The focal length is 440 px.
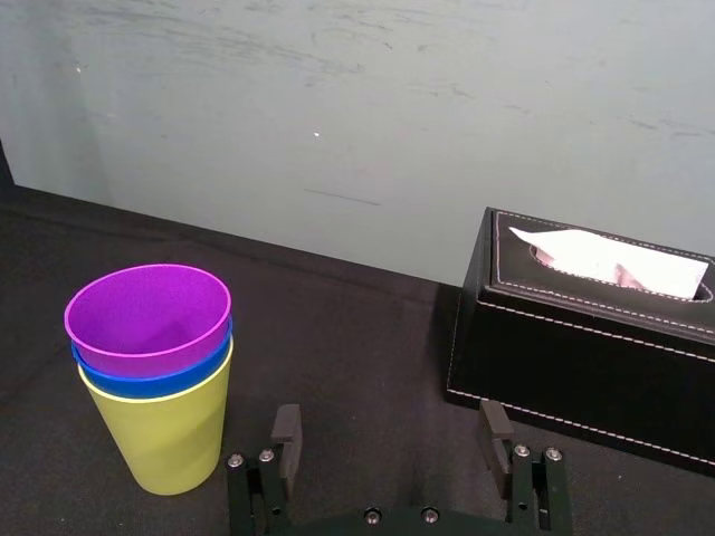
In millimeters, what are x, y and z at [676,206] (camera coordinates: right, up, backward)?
(415, 91, -574)

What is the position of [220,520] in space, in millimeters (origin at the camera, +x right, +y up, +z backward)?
(-70, -122, -216)

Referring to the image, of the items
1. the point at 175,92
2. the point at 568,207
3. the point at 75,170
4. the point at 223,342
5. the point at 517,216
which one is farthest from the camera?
the point at 75,170

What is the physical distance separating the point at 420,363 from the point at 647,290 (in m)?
0.156

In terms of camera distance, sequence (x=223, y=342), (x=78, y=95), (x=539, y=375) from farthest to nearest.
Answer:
(x=78, y=95) > (x=539, y=375) > (x=223, y=342)

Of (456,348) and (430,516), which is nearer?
(430,516)

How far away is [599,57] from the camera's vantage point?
514 mm

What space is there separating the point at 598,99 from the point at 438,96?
19.5 centimetres

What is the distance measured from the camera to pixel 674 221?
0.585m

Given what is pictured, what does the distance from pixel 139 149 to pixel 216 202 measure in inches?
6.13

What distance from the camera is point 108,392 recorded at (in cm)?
17.1

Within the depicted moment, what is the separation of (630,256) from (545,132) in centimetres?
33.5

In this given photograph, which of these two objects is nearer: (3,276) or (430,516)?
(430,516)

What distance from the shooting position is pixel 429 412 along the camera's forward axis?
0.955 feet

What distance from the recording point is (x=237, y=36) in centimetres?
60.7

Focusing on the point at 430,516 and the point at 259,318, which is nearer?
the point at 430,516

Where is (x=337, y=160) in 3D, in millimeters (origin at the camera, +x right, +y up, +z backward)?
(-36, 172, -660)

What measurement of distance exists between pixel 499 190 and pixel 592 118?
14.2 cm

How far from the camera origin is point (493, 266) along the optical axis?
26.9cm

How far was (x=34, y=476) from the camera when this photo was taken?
22.2cm

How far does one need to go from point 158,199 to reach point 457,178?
1.712 ft

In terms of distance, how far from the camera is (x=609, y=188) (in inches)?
22.98

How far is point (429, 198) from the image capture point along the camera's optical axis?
0.654 metres
